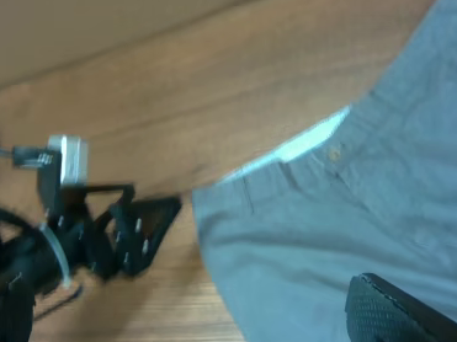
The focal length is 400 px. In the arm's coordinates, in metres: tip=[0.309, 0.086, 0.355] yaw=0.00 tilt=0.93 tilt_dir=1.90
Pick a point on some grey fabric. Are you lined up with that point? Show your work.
Grey fabric: pixel (434, 202)
Going straight down, the gripper lands at: (333, 323)
Gap right in the image ~ 0.114 m
Gap up in the image ~ 0.113 m
Image right, in the arm's axes = (cos(yaw), sin(yaw)) = (cos(0.00), sin(0.00)) = (1.000, 0.000)
Image up, in the arm's axes = (-sin(yaw), cos(yaw)) = (0.000, 1.000)
Move = gap right * image right + gap up * image up = 0.114 * (1.000, 0.000) + 0.113 * (0.000, 1.000) = (0.114, 0.113) m
Goal = tip + move = (0.309, 0.086) + (0.114, 0.113) = (0.423, 0.199) m
Distance to move = sqrt(0.114**2 + 0.113**2) = 0.161 m
Lined up (within 0.02 m)? 0.161 >= 0.02, so no
